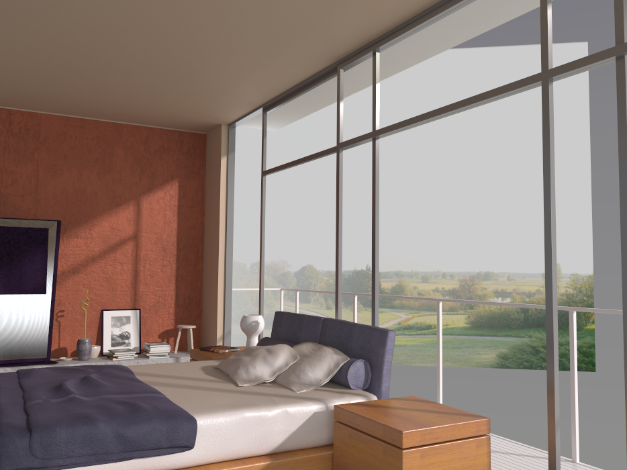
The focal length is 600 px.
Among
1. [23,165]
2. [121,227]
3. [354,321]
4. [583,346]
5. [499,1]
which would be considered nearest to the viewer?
[499,1]

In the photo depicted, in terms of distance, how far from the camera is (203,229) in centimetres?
796

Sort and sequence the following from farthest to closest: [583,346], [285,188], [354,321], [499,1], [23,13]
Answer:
[285,188] → [583,346] → [354,321] → [23,13] → [499,1]

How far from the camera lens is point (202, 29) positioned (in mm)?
4593

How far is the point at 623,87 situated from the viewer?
9.46 ft

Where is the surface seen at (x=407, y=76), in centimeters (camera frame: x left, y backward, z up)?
(-383, -2420, 649)

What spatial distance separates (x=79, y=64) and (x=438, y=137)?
65.2 feet

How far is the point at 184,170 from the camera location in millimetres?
7868

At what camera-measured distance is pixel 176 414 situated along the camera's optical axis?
9.95 ft

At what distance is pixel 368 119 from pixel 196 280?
17.8 metres

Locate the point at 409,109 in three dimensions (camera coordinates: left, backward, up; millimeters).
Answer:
(-3920, -24090, 5122)

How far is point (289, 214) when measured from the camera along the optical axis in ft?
81.2

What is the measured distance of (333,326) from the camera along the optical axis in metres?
4.31

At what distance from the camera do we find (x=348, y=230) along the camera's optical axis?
24238mm

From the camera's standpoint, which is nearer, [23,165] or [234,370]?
[234,370]

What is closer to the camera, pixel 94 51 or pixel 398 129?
pixel 398 129

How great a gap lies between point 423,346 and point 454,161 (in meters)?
7.42

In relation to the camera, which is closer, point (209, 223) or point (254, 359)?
point (254, 359)

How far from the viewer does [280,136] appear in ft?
82.1

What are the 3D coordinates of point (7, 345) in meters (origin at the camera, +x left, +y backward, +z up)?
(3.23, -6.37, -1.17)

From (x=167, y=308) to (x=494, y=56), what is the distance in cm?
2004

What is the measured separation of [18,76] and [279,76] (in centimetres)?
254

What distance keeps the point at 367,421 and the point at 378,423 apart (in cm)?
10
